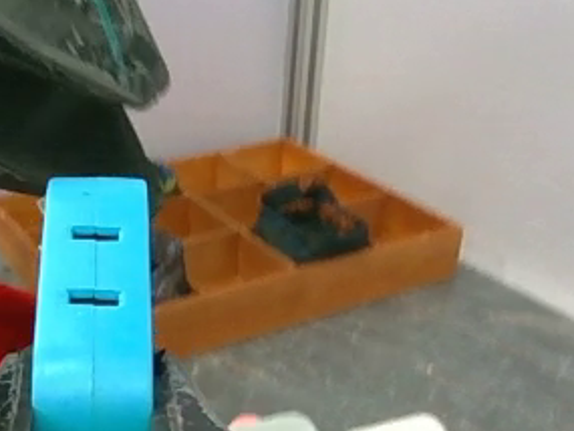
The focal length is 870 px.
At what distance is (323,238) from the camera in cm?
72.7

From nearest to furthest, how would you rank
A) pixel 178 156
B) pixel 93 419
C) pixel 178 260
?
pixel 93 419 → pixel 178 260 → pixel 178 156

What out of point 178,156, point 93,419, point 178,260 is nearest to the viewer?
point 93,419

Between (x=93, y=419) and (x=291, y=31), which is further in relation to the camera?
(x=291, y=31)

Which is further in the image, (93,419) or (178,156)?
(178,156)

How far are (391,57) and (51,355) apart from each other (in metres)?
0.806

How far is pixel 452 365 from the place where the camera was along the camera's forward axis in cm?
67.9

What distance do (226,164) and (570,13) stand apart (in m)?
0.343

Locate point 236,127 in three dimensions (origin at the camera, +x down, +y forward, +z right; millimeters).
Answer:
(-95, 972, -59)

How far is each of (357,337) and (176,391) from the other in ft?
1.959

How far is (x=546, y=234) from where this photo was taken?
2.603ft

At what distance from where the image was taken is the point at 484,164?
0.832 m

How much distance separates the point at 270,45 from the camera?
3.146 feet

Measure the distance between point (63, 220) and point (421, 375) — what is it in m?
0.563

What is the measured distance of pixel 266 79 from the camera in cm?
97.1

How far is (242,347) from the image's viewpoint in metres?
0.677

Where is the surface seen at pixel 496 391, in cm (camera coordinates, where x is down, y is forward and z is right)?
(12.7, 65.5, 14.4)

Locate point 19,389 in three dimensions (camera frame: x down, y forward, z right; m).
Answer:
(0.024, 0.116, -0.037)

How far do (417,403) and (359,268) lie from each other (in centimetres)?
14.0

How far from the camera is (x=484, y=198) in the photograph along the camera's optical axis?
0.838 meters

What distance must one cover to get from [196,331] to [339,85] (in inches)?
15.45

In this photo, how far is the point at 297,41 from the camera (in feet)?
3.172
